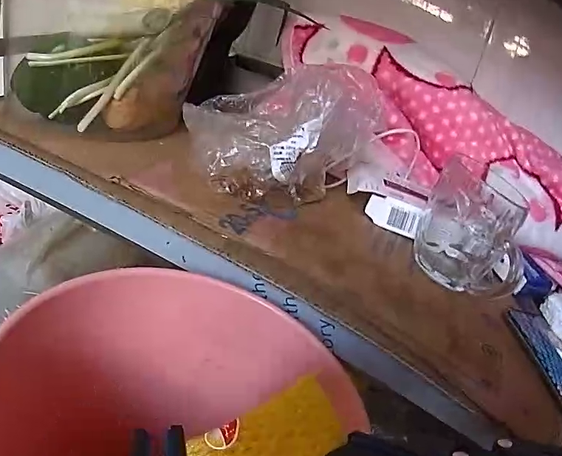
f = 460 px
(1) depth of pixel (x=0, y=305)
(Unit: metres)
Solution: 0.451
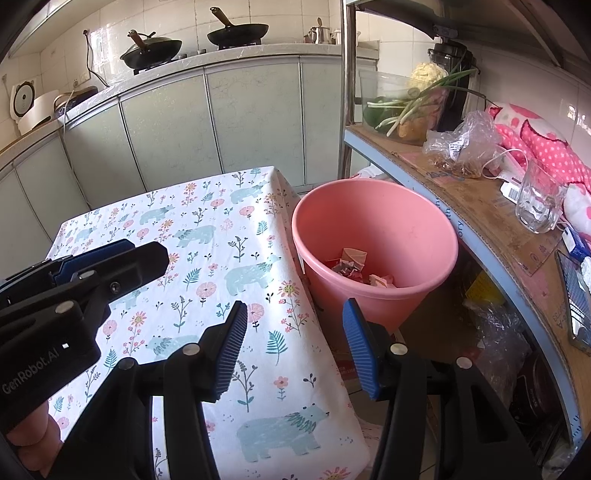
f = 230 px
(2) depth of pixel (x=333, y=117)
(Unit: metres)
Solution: 0.976
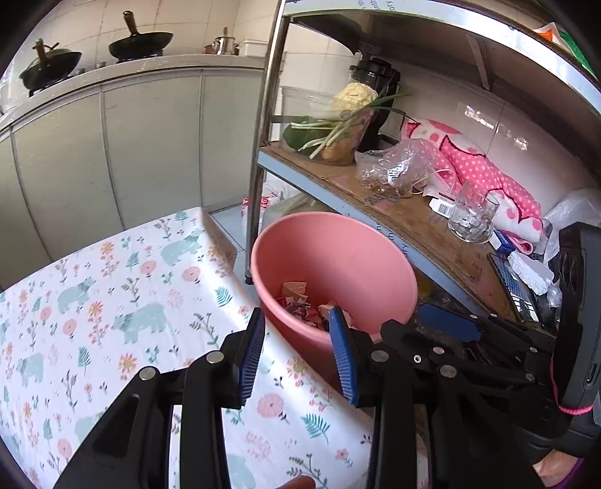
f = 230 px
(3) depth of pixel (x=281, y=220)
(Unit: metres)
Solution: 0.332
